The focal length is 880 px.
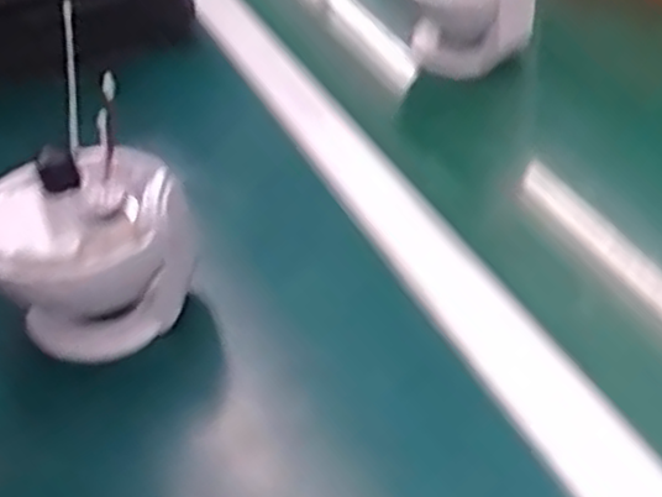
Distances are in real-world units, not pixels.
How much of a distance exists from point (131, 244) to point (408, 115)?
407mm

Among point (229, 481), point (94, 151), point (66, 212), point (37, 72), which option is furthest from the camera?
point (37, 72)

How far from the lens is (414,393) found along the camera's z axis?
1.533 ft

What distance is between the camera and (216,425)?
492mm

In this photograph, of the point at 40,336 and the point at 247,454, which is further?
the point at 40,336

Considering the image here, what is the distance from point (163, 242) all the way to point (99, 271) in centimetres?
3.8

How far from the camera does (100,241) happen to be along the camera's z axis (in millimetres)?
478

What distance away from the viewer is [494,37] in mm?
726

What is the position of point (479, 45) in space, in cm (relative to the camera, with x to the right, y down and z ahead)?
(12.7, -17.2, 74.9)

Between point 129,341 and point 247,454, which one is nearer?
point 247,454

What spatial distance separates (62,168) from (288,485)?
0.705 feet

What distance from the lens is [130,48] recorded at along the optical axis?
2.681 ft

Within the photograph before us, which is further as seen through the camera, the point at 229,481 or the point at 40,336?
the point at 40,336

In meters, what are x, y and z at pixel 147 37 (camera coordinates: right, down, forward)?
(-0.166, -0.191, 0.827)

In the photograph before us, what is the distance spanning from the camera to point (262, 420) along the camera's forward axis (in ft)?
1.569

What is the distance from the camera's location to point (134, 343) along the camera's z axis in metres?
0.540

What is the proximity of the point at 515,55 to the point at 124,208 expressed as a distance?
1.405 feet

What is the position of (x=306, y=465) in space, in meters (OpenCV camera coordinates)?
(-0.013, 0.113, 0.455)

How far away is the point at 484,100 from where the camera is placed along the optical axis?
792 mm

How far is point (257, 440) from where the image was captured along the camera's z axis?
469 millimetres

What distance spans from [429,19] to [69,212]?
401mm

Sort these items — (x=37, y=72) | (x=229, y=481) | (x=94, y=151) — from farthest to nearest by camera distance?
(x=37, y=72), (x=94, y=151), (x=229, y=481)

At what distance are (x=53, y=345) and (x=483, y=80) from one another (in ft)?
1.442
